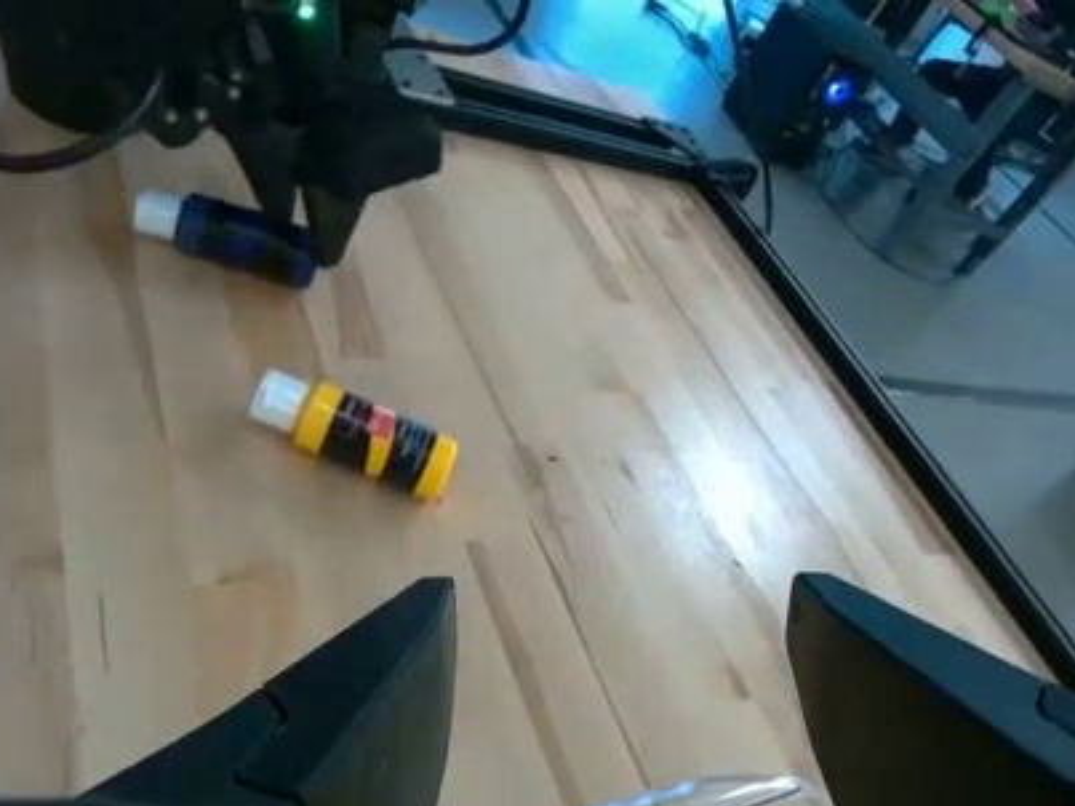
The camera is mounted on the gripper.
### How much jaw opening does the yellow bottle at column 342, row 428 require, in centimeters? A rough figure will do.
Approximately 3 cm

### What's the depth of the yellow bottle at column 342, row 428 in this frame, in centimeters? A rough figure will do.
Approximately 42 cm

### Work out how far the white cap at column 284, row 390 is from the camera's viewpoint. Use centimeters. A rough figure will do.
Approximately 42 cm

